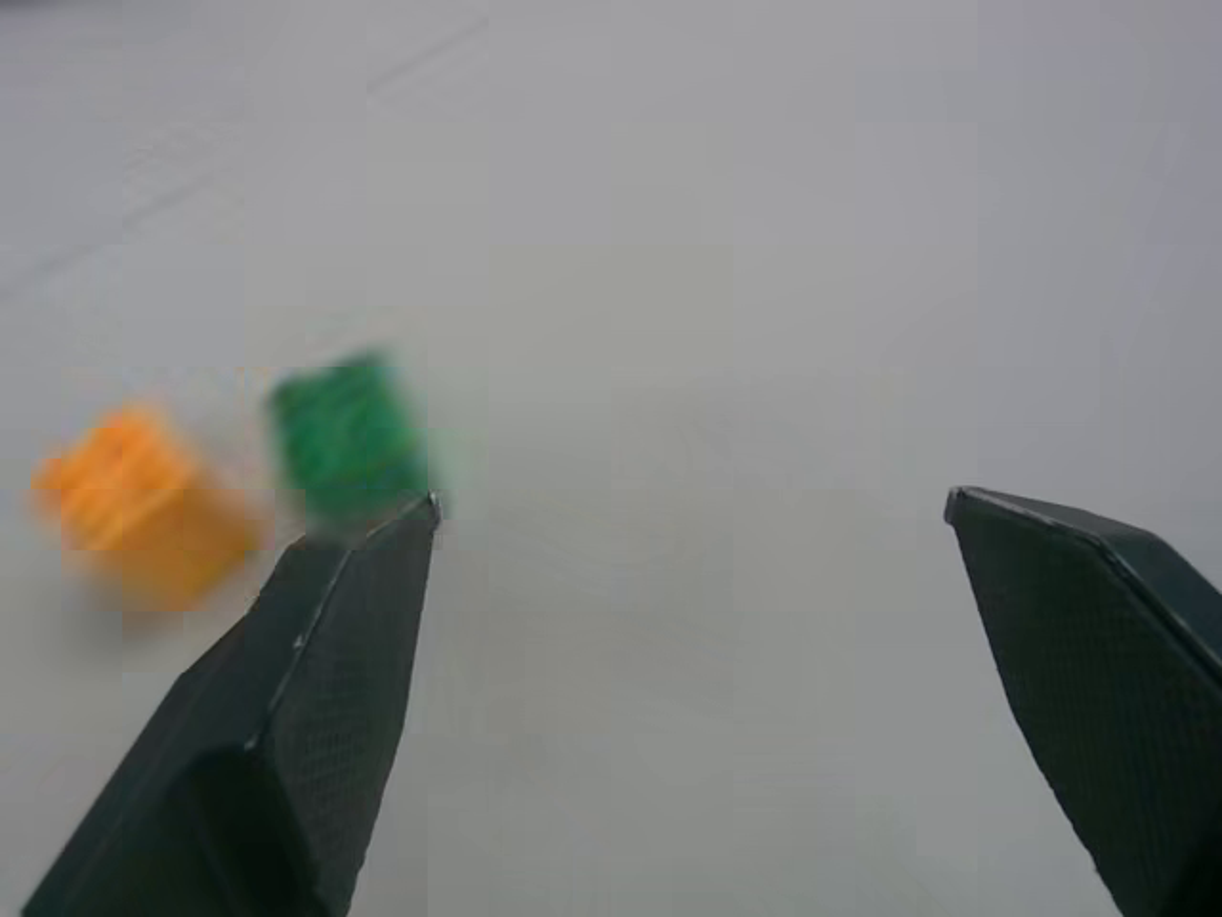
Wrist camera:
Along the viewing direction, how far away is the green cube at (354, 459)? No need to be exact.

around 17 centimeters

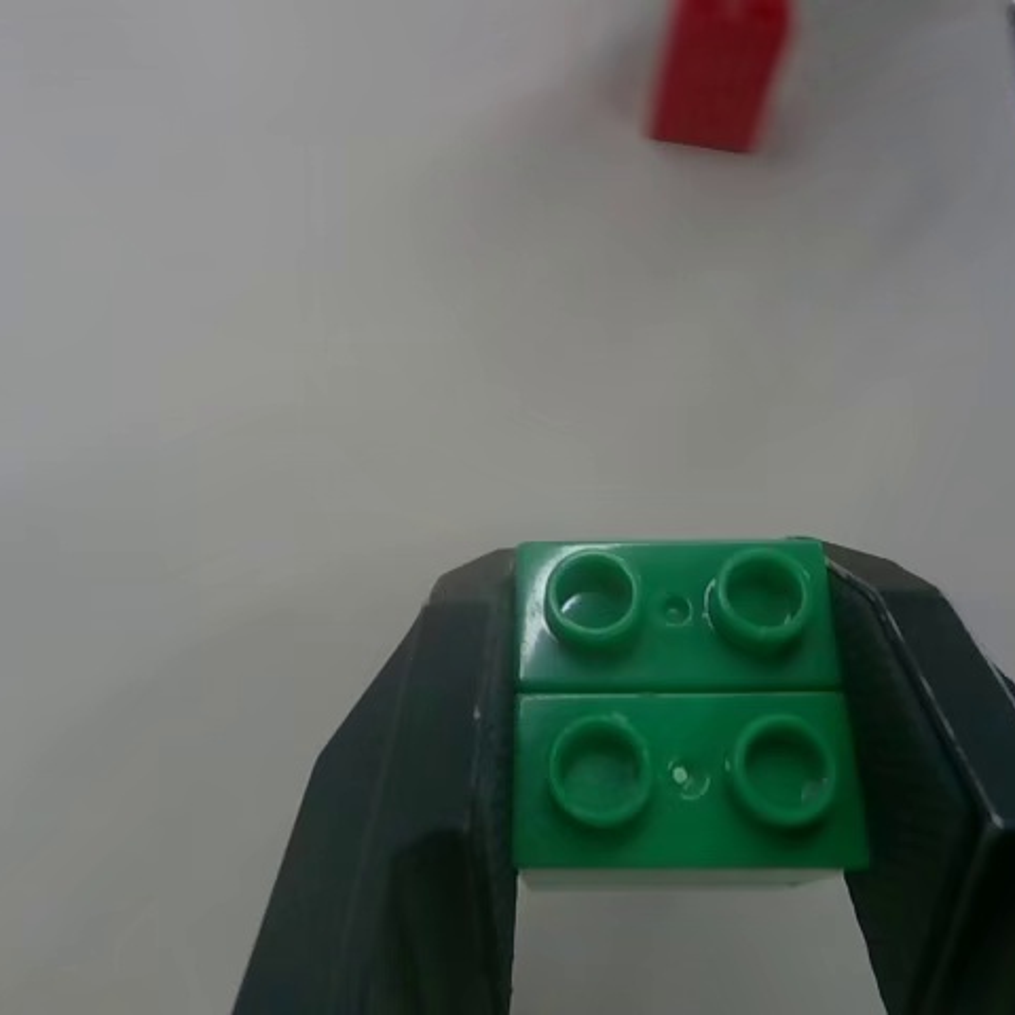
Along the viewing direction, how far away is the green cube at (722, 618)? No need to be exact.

around 8 centimeters

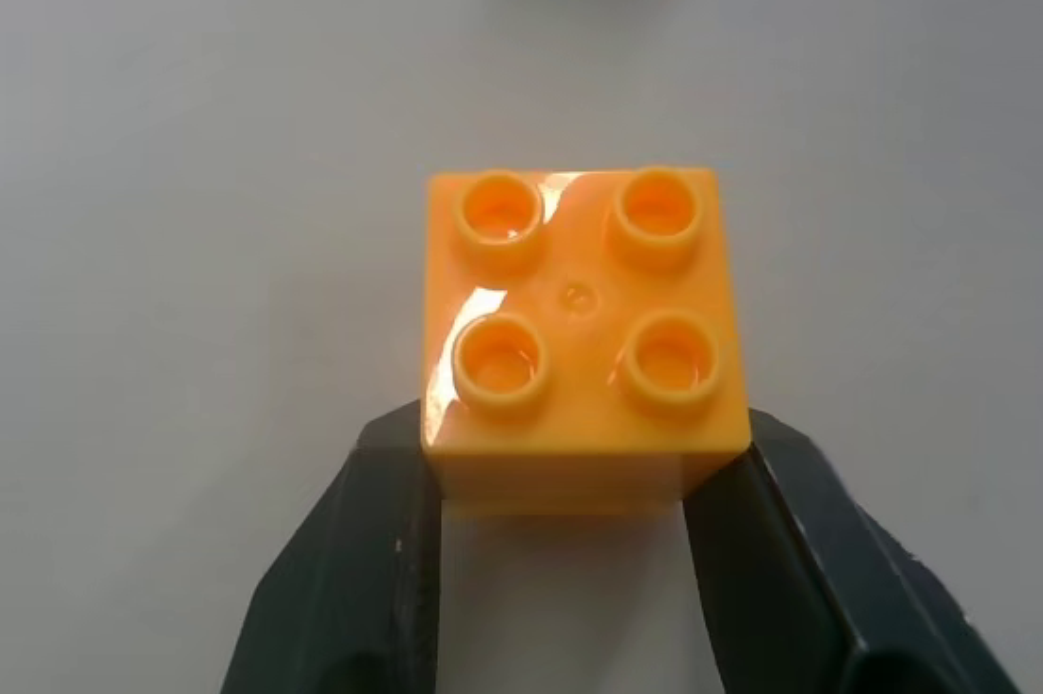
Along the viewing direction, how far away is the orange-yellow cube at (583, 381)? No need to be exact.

around 8 centimeters

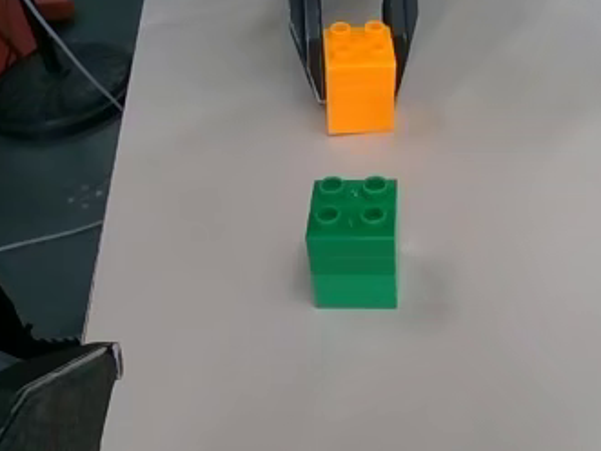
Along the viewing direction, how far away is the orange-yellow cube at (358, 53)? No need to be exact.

around 32 centimeters

